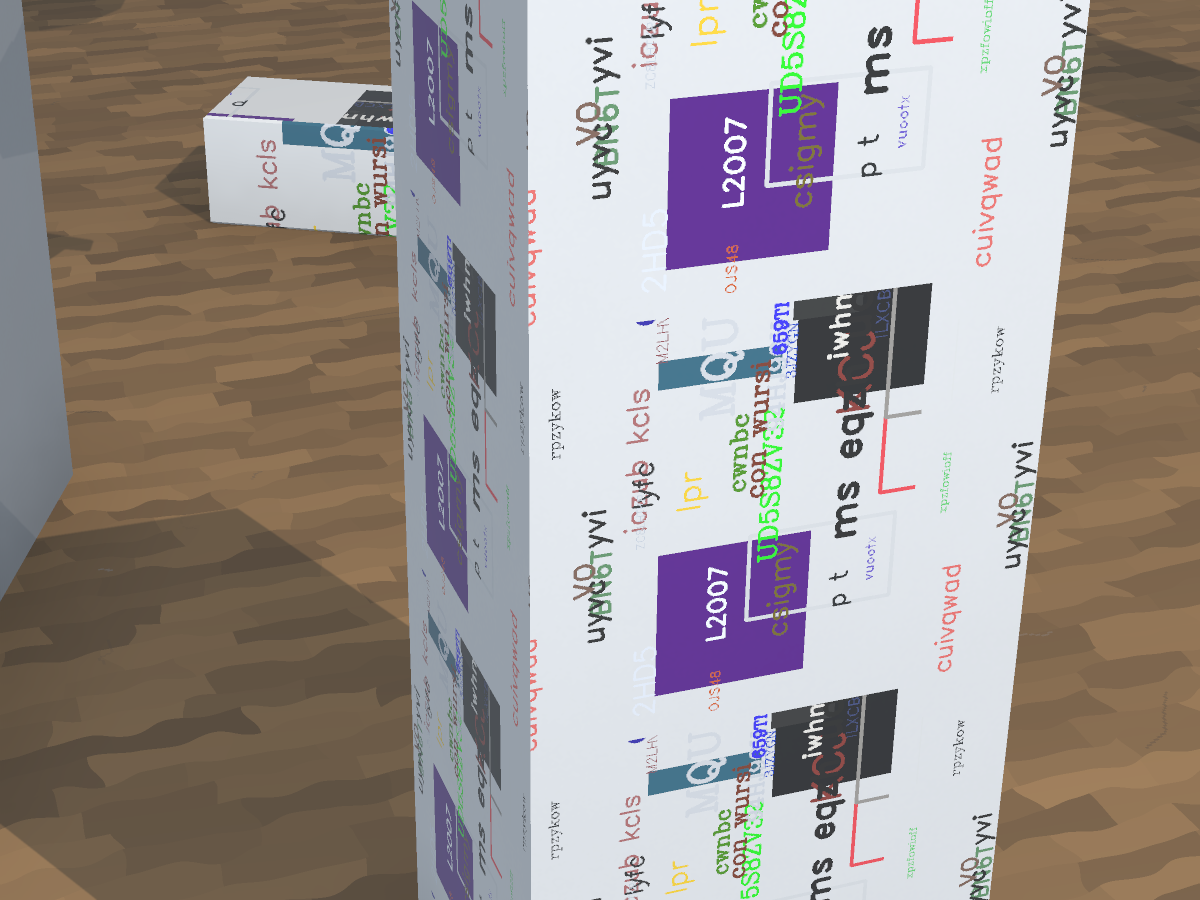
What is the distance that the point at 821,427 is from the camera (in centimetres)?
29.0

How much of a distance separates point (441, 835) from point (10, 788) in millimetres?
124

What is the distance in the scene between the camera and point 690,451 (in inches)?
11.22

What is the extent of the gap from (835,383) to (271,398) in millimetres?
338

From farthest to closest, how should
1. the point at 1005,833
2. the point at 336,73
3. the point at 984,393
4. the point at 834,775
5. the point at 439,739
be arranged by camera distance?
1. the point at 336,73
2. the point at 1005,833
3. the point at 439,739
4. the point at 834,775
5. the point at 984,393

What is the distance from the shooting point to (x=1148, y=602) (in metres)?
0.51

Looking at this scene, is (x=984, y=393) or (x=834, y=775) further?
(x=834, y=775)

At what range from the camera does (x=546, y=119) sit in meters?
0.26

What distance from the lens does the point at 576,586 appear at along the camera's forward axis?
288 millimetres

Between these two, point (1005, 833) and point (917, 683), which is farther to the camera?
point (1005, 833)

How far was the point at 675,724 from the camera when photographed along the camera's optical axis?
11.95 inches

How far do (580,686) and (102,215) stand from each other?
18.61 inches

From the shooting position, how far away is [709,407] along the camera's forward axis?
0.929 feet

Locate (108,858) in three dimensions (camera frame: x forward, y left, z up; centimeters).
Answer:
(42.2, 9.4, -7.8)

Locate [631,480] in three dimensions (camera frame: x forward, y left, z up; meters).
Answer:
(0.284, -0.004, -0.004)

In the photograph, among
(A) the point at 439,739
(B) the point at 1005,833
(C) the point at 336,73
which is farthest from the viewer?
(C) the point at 336,73

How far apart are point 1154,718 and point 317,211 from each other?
347 mm

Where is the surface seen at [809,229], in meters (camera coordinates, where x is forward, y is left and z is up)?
(0.277, -0.026, 0.028)

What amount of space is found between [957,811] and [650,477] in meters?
0.08

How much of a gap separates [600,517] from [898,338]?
4.5 cm

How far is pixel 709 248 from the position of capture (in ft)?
0.90

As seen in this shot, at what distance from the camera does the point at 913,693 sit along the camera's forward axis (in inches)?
12.44
